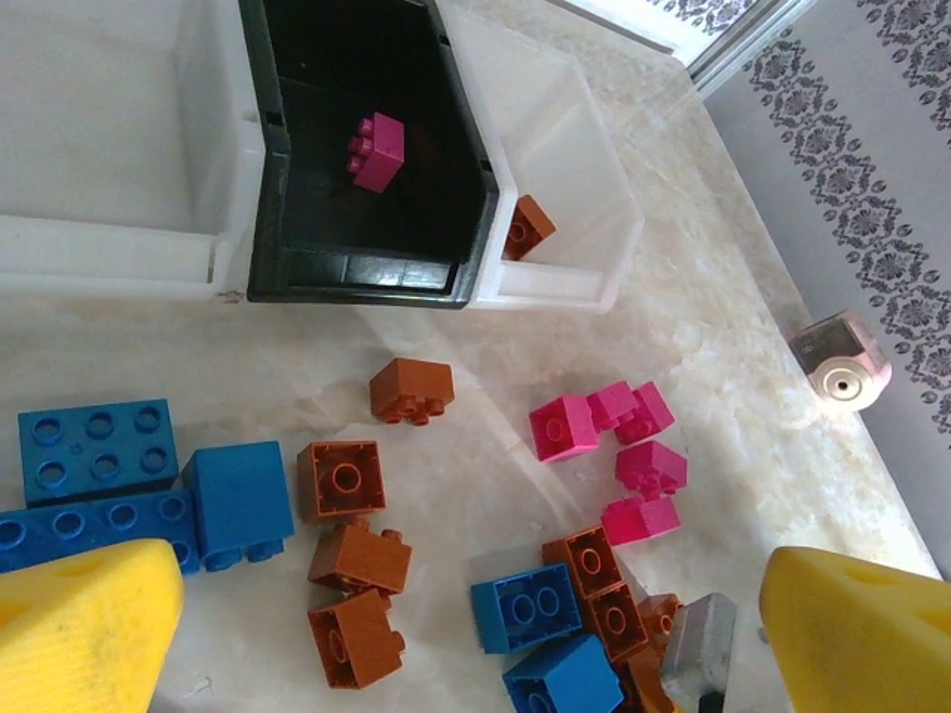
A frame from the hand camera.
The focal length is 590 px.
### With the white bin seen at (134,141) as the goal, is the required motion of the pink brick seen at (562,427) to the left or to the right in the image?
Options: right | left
left

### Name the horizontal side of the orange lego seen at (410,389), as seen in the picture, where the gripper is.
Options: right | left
right

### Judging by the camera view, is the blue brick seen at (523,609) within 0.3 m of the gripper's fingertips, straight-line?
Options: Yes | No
Yes

